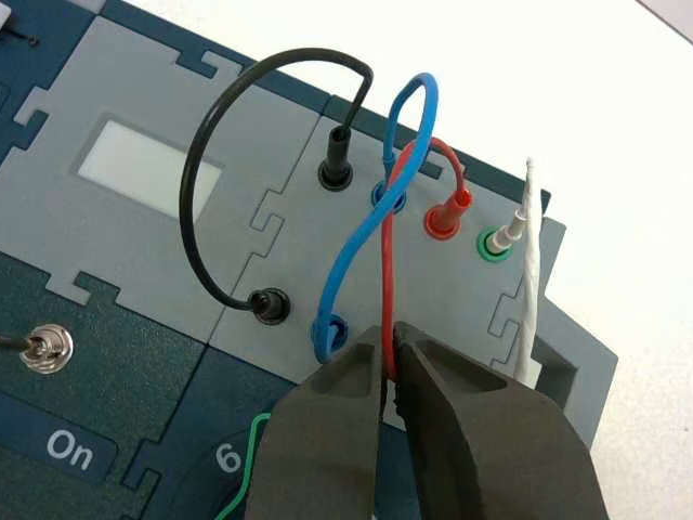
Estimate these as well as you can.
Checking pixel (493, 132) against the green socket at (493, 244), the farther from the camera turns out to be pixel (493, 132).
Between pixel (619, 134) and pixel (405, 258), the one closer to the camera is pixel (405, 258).
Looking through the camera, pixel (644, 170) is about 28.3 cm away.
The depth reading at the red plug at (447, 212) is 16.3 cm.
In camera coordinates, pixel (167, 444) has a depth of 16.3 cm.
